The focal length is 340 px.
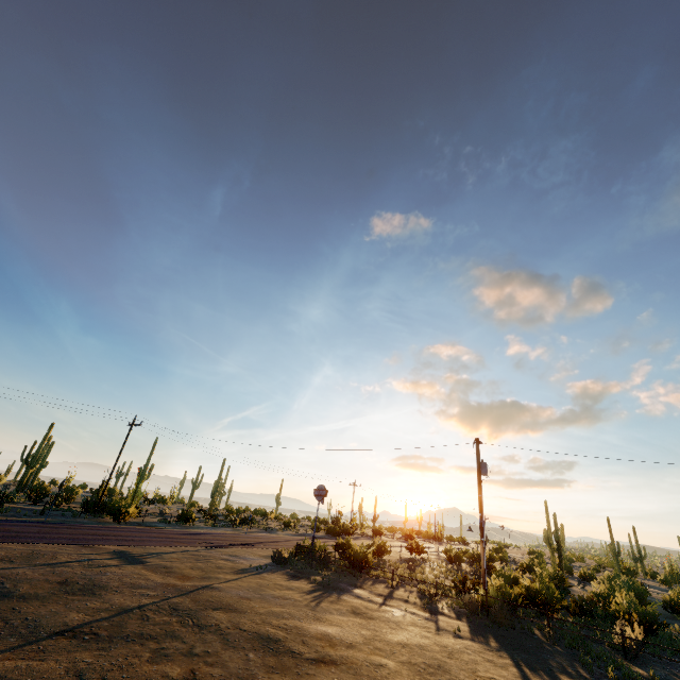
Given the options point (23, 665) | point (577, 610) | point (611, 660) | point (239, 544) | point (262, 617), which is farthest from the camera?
point (239, 544)

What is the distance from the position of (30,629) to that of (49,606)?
165 centimetres

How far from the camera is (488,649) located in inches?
442

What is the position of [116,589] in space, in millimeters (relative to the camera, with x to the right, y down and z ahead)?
(-7272, 8101, 11055)

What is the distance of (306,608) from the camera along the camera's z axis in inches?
481

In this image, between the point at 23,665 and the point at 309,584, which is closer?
the point at 23,665

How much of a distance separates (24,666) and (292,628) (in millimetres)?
6300

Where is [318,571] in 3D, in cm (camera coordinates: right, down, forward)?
(-128, 1356, 1995)

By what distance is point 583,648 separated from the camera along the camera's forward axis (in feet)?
40.4

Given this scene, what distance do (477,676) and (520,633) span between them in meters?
6.78

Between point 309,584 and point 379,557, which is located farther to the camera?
point 379,557

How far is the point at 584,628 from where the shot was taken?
16719mm

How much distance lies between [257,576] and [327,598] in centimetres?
380

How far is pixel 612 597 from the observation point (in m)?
21.3

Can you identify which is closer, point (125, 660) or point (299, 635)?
point (125, 660)

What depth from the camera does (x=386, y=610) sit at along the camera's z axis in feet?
45.2

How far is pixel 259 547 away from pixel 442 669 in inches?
740

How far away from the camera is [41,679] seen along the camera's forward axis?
19.7ft

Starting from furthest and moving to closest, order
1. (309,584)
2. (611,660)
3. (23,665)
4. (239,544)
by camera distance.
(239,544) → (309,584) → (611,660) → (23,665)

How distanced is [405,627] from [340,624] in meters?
2.69

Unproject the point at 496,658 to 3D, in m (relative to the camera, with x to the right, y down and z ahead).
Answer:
(4.90, 9.94, 10.62)

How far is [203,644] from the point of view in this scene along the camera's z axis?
8.23 metres

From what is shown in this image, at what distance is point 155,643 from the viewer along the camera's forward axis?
7.98 m
